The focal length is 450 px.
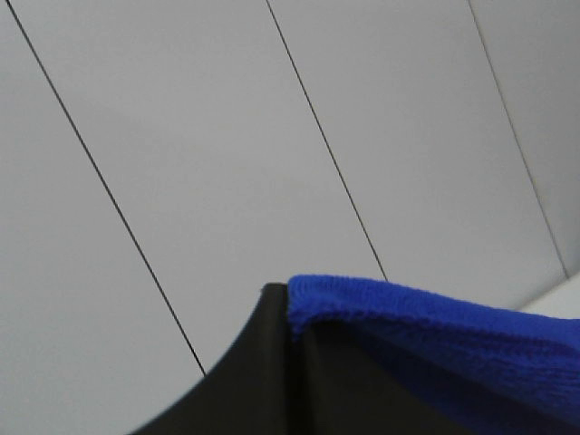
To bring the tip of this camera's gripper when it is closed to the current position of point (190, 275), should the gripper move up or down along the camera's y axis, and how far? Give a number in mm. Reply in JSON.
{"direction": "down", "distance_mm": 100}

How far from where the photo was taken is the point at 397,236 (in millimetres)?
894

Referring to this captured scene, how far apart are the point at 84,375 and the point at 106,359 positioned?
39 millimetres

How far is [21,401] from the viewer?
681 millimetres

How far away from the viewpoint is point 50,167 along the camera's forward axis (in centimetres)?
67.5

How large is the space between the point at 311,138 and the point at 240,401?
75.5 cm

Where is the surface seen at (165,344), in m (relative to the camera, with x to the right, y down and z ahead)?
(-0.202, 0.242, 0.740)

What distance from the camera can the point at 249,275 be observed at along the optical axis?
0.788 m

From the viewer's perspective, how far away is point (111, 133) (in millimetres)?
706

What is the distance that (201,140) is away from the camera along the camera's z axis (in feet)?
2.455

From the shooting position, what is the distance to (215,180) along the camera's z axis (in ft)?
2.491

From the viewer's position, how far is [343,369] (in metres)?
0.077

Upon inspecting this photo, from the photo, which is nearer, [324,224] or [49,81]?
[49,81]

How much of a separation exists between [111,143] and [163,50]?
0.559ft

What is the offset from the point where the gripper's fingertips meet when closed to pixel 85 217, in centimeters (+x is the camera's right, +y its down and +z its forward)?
(-31.2, -0.2, 57.3)

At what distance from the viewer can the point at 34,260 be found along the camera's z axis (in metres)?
0.675

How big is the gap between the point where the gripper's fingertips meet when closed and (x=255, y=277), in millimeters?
681

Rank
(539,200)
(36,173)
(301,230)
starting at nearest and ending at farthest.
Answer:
1. (36,173)
2. (301,230)
3. (539,200)

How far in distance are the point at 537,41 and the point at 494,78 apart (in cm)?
13.2

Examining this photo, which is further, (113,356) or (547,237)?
(547,237)

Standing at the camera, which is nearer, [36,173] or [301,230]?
[36,173]

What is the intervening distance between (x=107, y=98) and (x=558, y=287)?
1012 mm

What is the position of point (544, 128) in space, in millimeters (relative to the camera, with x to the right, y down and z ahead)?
(552, -150, 974)

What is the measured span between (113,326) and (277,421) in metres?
0.730

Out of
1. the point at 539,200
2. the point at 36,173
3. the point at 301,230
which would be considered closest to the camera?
the point at 36,173

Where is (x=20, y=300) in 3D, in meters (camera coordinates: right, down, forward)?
(-0.398, 0.153, 0.672)

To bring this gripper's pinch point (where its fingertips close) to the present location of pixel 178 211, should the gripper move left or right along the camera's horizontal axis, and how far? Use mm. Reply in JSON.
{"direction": "left", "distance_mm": 183}
